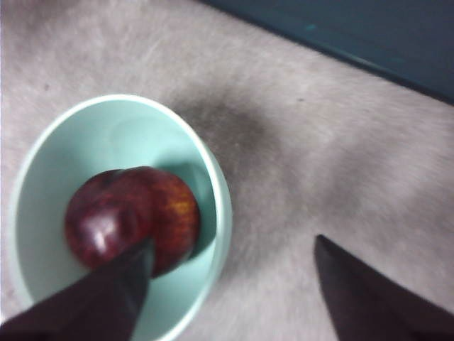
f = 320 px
which direction should the robot hand go, and how much, to face the bowl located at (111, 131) straight on
Answer: Relative to where the gripper currently aims, the bowl lies 7 cm to the left and 3 cm up.
On which side, left or right, of the fingers is the glossy maroon plum?
Answer: To line up with the glossy maroon plum, the gripper must shift left.
Along the gripper's pointing direction, how far is the fingertip plane from the bowl?
Answer: Projected onto the approach axis, the distance from the fingertips to the bowl comes to 6 cm.
